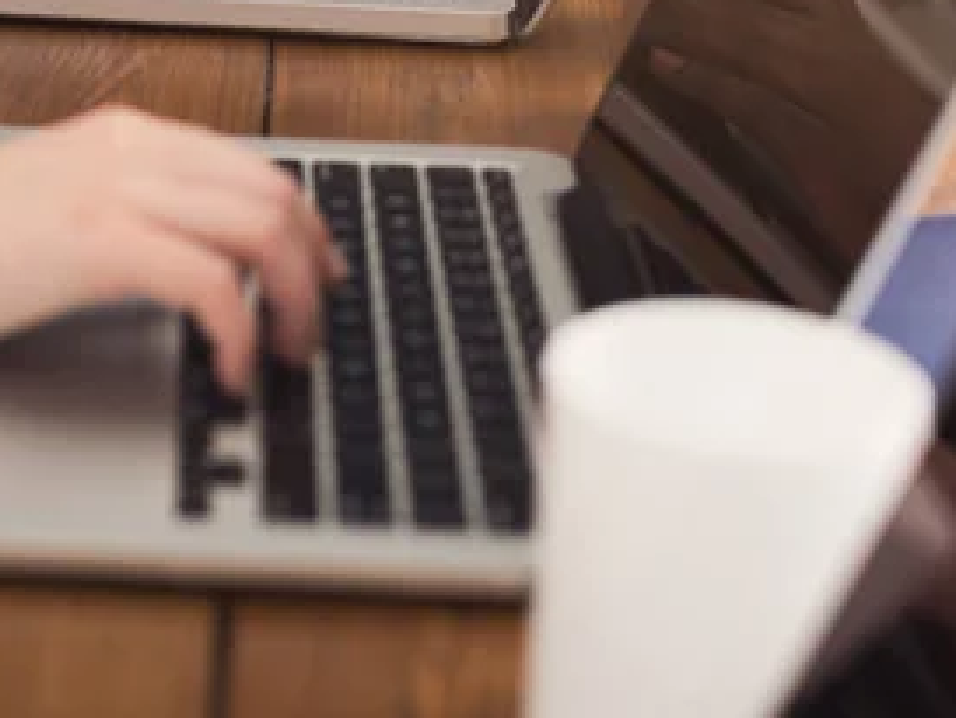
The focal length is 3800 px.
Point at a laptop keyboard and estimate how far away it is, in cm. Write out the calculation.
Location: (393, 366)
Edge pixels: (302, 523), (499, 173)
Size in pixels = sqrt((499 - 302)^2 + (523 - 173)^2) = 402 px
Actual size ≈ 12.1 cm
Distance from the camera = focal length * actual size / size in pixels = 3800 * 12.1 / 402 = 114.4 cm
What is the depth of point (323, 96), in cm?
144.9
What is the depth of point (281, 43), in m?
1.511
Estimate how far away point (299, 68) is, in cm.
148.1
